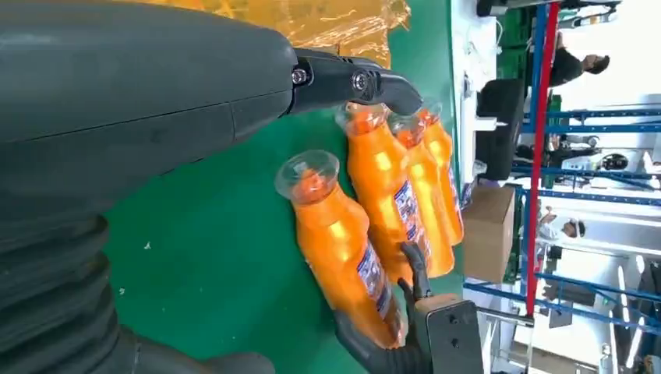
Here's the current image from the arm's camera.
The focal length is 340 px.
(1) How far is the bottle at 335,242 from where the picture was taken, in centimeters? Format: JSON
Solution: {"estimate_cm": 34.2}
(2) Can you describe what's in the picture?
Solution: Black robotic grippers are working around several orange bottles on a green surface, with a workshop-like room with shelving and people turned sideways in the background.
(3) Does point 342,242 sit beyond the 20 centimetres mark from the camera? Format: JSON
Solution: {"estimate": true}
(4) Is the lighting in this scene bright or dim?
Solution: Bright
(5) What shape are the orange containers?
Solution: They are rounded and elongated, narrowing to a neck that flares out into a wide clear rim.
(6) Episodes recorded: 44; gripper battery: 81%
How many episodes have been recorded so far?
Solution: So far, 44 episodes have been recorded.
